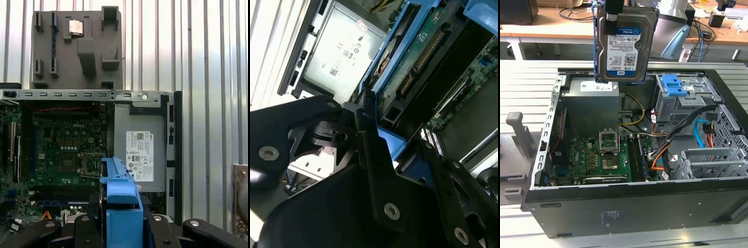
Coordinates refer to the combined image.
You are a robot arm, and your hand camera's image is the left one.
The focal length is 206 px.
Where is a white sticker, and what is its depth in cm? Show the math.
Location: (139, 154)
Edge pixels: (139, 131), (139, 181)
Size in the image = 181 - 131 = 50 px
Actual size ≈ 7.7 cm
Depth = focal length · actual size / size in the image = 206 · 7.7 / 50 = 31.7 cm
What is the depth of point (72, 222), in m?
0.116
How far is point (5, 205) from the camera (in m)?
0.438
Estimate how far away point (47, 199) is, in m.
0.440
